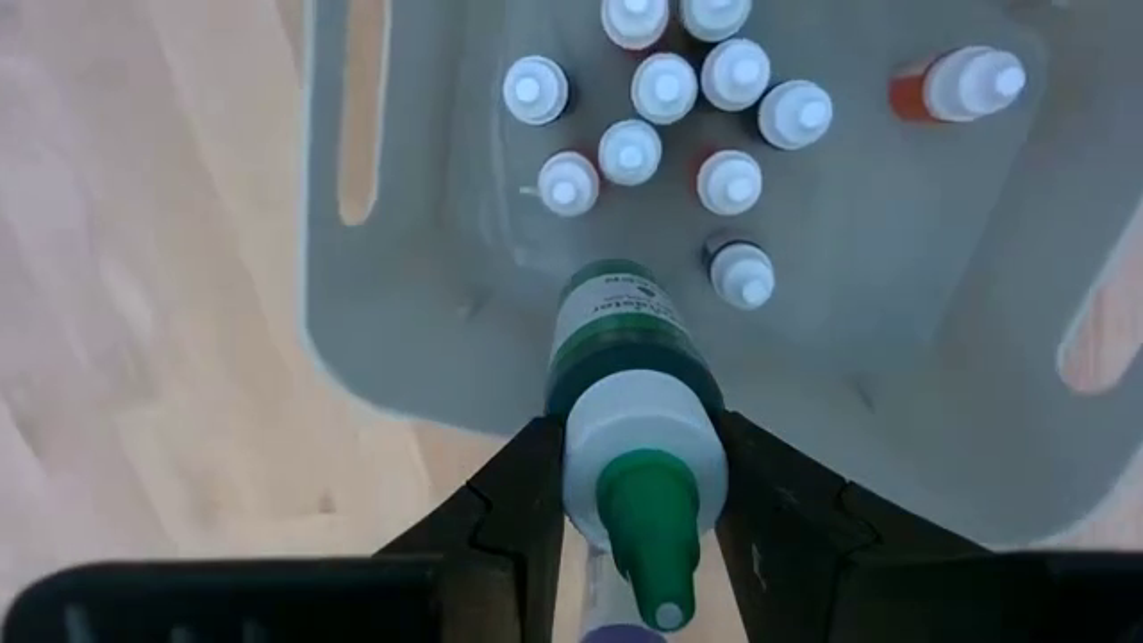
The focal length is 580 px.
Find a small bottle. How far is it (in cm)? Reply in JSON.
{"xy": [967, 83], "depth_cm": 14.3}
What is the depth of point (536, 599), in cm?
7.2
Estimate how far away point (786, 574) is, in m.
0.07
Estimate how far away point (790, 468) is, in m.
0.08
